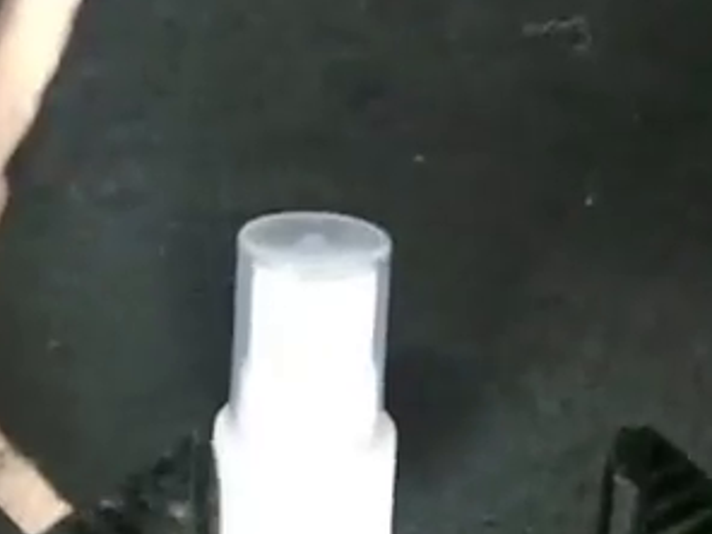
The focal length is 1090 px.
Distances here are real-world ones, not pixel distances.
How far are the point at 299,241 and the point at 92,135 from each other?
28 mm

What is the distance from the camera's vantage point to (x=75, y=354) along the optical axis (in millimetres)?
140

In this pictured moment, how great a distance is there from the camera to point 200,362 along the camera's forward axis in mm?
141

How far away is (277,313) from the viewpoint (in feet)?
0.396

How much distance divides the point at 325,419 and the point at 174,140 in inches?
1.47

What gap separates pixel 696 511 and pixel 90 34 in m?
0.083

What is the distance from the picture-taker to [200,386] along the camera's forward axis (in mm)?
143

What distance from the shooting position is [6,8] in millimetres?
123

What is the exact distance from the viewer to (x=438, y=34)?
0.411ft

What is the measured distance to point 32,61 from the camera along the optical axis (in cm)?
12.5

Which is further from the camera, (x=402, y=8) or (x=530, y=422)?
(x=530, y=422)

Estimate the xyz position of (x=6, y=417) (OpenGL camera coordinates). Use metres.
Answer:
(-0.047, -0.020, -0.143)

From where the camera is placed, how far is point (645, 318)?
0.140 metres

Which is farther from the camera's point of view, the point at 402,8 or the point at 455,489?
the point at 455,489

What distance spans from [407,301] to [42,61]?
5.2cm

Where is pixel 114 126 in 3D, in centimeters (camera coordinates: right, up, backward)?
(-2.8, 1.7, -12.8)

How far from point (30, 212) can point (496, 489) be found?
0.237ft

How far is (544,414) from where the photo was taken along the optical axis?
0.478 feet

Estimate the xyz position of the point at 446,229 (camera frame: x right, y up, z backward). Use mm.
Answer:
(11, 5, -135)

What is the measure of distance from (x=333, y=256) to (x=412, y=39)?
0.086 feet

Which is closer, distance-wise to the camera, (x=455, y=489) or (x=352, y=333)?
(x=352, y=333)
